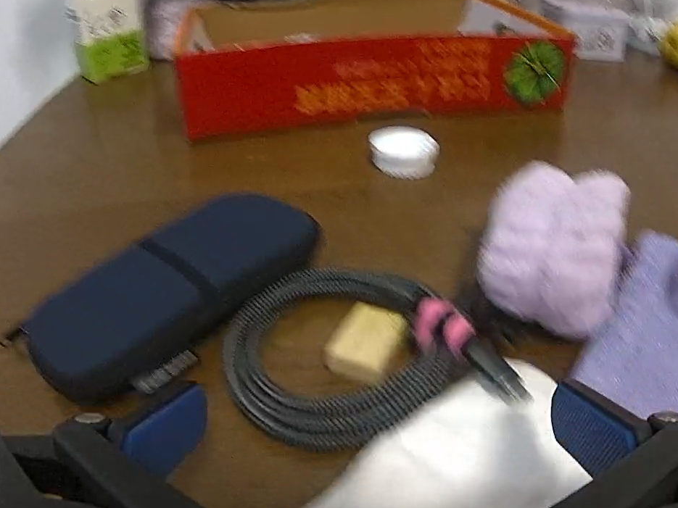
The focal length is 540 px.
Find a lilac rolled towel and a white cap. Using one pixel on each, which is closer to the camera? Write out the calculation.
Lilac rolled towel: at (557, 248), depth ≈ 20.8 cm
White cap: at (402, 151), depth ≈ 33.9 cm
Compare the depths: 20.8 < 33.9
Closer to the camera: lilac rolled towel
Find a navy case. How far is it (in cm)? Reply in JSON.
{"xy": [165, 295], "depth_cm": 20.4}
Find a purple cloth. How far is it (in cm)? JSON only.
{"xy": [673, 349], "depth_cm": 21.2}
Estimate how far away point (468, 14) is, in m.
0.59
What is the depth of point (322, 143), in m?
0.39
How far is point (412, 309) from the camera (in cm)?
22.0
